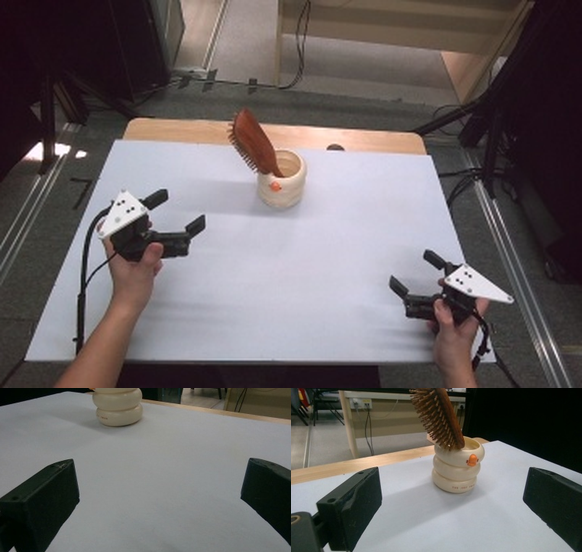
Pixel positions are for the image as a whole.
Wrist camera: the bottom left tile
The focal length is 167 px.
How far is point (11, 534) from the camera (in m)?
0.055
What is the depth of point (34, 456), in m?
0.264
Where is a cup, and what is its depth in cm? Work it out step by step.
Pixel: (117, 401)
Edge pixels: (93, 401), (141, 399)
Size in the image = sqrt((141 - 93)^2 + (401 - 399)^2) = 48 px
True size ≈ 9.5 cm
Distance = focal length * true size / size in the image = 167 * 9.5 / 48 = 33.1 cm
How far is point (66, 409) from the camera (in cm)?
46.9
